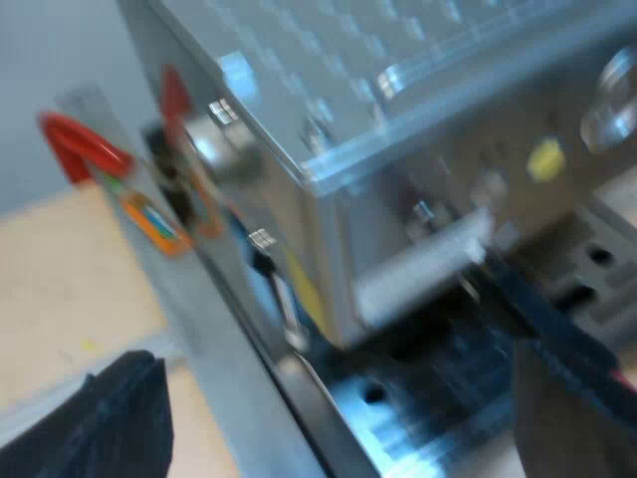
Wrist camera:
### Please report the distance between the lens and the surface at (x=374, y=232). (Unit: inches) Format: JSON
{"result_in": 8.6}

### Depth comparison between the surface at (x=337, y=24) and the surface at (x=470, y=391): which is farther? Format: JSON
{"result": "surface at (x=470, y=391)"}

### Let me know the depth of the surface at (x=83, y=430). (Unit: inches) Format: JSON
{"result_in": 3.3}

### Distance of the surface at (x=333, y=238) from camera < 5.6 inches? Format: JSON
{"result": false}

